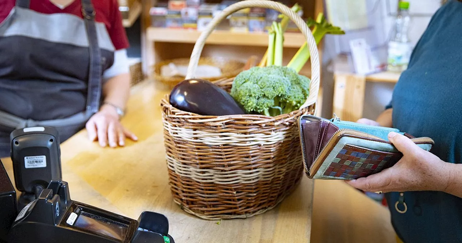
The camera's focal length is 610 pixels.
In real life, the teal leather wallet at (349,148) is about 188 millimeters long.
Along the camera's viewing axis, the teal leather wallet at (349,148) is 860 millimeters out.
